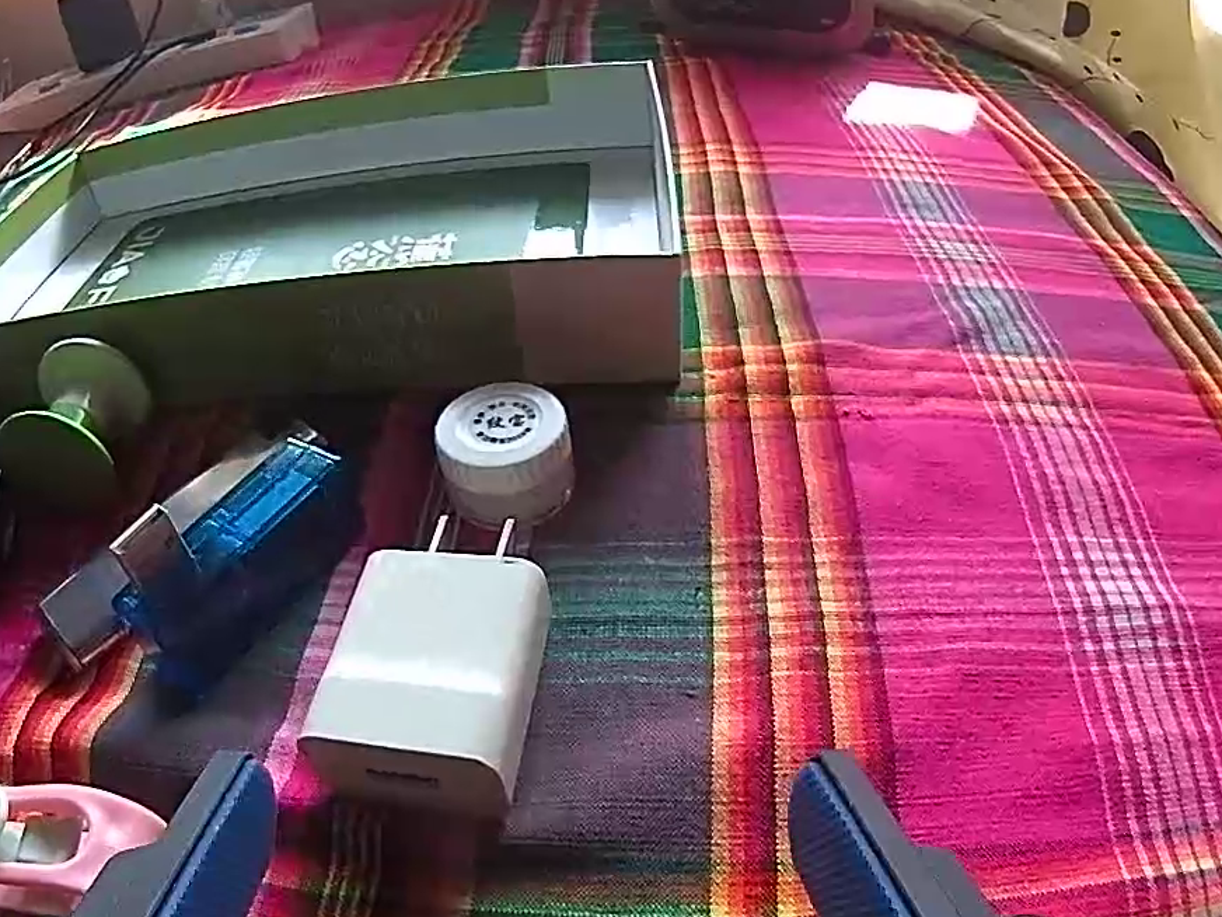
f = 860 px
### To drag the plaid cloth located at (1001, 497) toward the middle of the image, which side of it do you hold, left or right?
left

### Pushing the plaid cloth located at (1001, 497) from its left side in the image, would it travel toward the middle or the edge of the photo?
the edge

